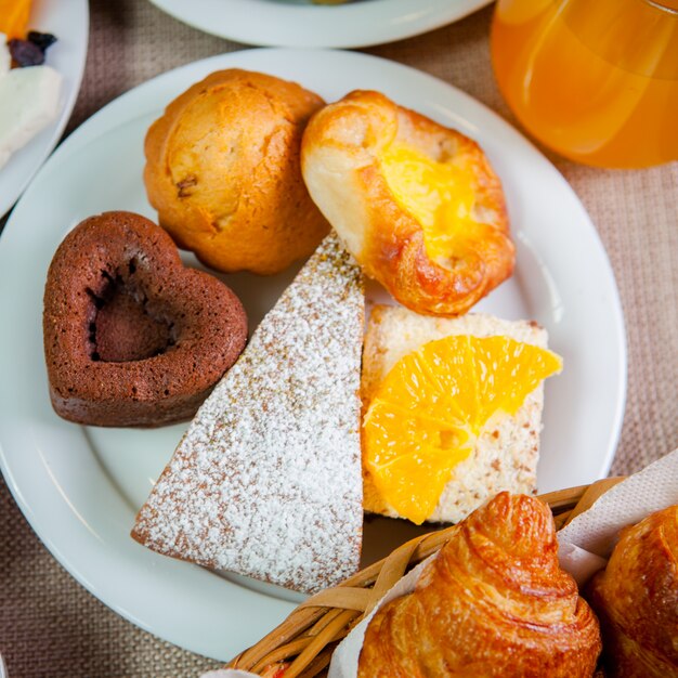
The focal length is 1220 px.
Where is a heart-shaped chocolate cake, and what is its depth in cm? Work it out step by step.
Position in the image: (133, 326)
Edges: (86, 220), (177, 419)
Apparent size = √((177 − 86)² + (419 − 220)²) = 219 px
True size ≈ 8.1 cm
Distance = focal length × true size / apparent size = 1220 × 8.1 / 219 = 45.1 cm
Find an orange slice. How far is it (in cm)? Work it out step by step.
Position in the image: (443, 413)
Edges: (374, 484), (514, 341)
Apparent size = √((514 − 374)² + (484 − 341)²) = 200 px
True size ≈ 7.3 cm
Distance = focal length × true size / apparent size = 1220 × 7.3 / 200 = 44.5 cm
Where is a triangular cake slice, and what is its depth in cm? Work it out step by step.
Position in the image: (275, 446)
Edges: (233, 570), (343, 251)
Apparent size = √((343 − 233)² + (570 − 251)²) = 337 px
True size ≈ 12.3 cm
Distance = focal length × true size / apparent size = 1220 × 12.3 / 337 = 44.5 cm
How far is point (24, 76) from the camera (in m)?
0.482
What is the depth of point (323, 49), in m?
0.497
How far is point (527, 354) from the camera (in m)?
0.451
